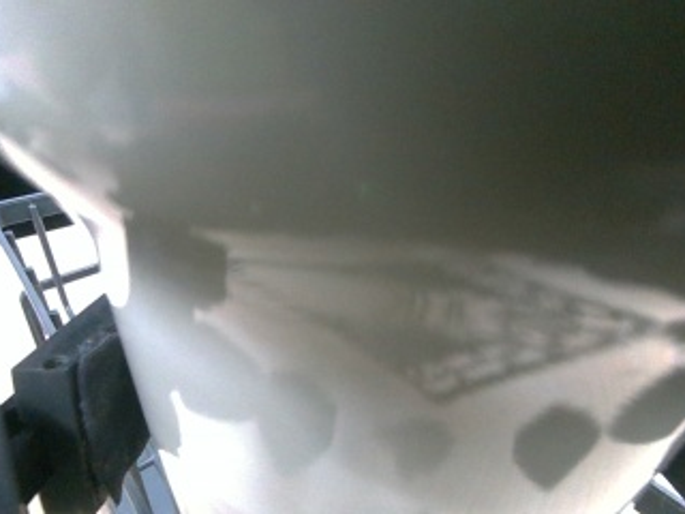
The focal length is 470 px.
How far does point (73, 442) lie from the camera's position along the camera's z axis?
0.06m

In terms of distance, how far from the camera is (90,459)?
0.07 m

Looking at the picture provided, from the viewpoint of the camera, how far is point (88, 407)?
6.5 centimetres

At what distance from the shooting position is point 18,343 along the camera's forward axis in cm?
25.6
